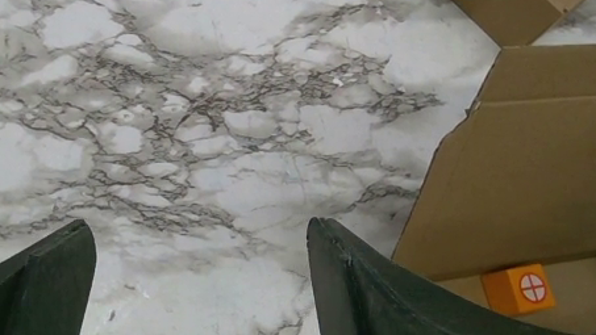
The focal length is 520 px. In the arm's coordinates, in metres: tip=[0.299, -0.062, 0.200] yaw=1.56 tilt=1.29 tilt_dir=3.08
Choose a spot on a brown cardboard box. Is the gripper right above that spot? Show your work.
Brown cardboard box: at (515, 7)
Spot straight below the gripper: (155, 314)
Gap right in the picture ≈ 0.279 m
Gap up in the picture ≈ 0.244 m
Picture right, in the arm's axes = (cos(yaw), sin(yaw)) = (cos(1.56), sin(1.56)) = (0.011, 1.000)
Picture up, in the arm's axes = (-sin(yaw), cos(yaw)) = (-1.000, 0.011)
Move = gap right * picture right + gap up * picture up = 0.279 * (0.011, 1.000) + 0.244 * (-1.000, 0.011) = (-0.241, 0.282) m
Target = tip + move = (0.299, -0.062) + (-0.241, 0.282) = (0.058, 0.220) m
Length of the move = sqrt((-0.241)^2 + 0.282^2) = 0.371 m
Lined up (within 0.02 m)? 0.371 >= 0.02, so no
